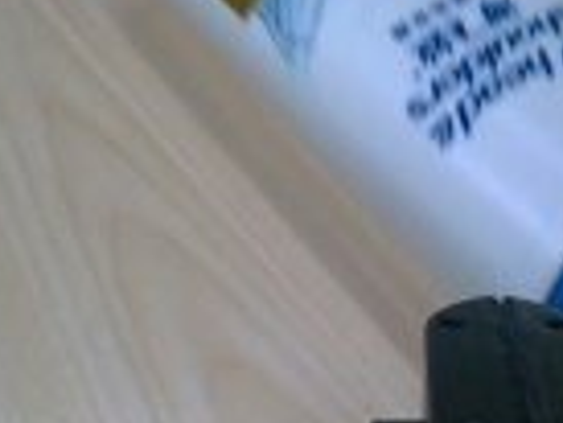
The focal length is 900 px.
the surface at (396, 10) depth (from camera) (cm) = 14.2
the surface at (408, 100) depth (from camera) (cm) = 13.7
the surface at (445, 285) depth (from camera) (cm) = 14.3
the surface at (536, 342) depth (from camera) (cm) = 8.7
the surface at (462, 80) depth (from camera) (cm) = 13.2
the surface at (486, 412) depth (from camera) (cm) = 7.6
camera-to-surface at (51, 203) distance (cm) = 20.0
